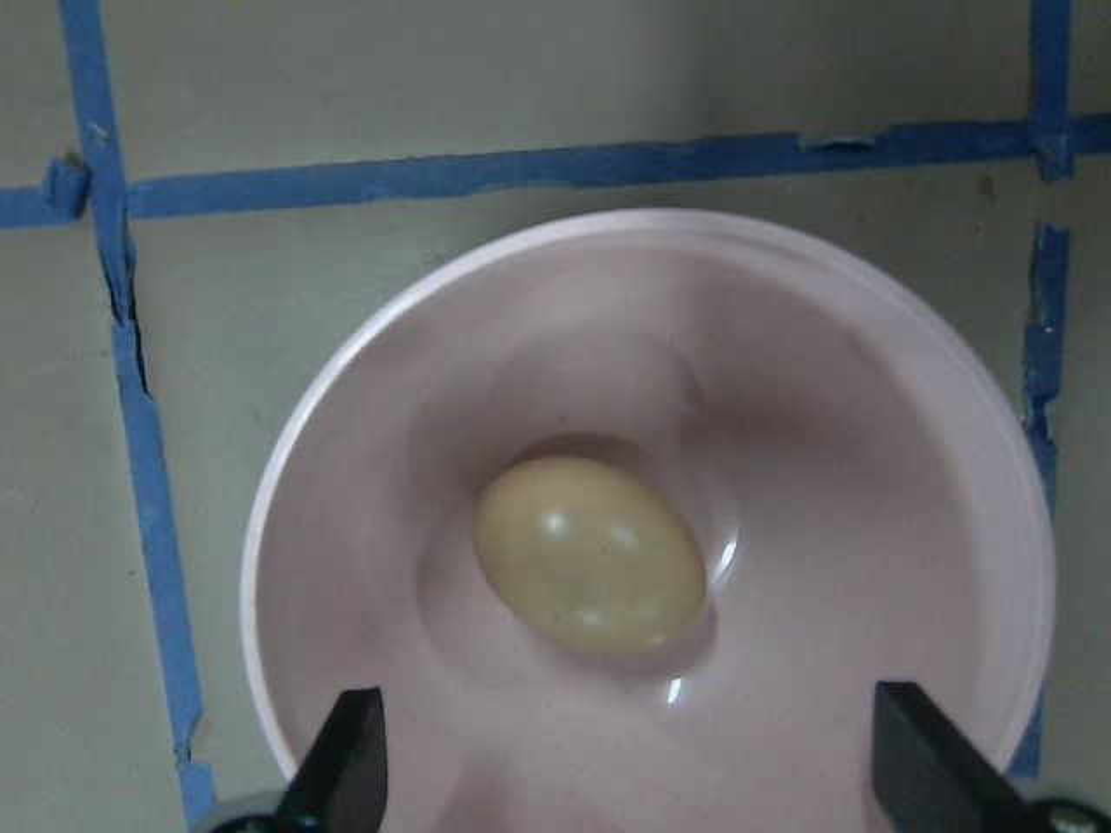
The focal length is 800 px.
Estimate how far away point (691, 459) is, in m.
0.205
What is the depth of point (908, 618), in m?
0.176
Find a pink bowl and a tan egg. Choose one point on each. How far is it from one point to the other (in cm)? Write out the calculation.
Pink bowl: pixel (868, 436), depth: about 17.7 cm
Tan egg: pixel (591, 552), depth: about 18.0 cm
Offset across the image: about 6.6 cm
Depth offset = 18.0 - 17.7 = 0.3 cm
Straight-line distance = sqrt(offset across the image^2 + depth offset^2) = sqrt(6.6^2 + 0.3^2) = 6.6 cm
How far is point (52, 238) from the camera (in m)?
0.204
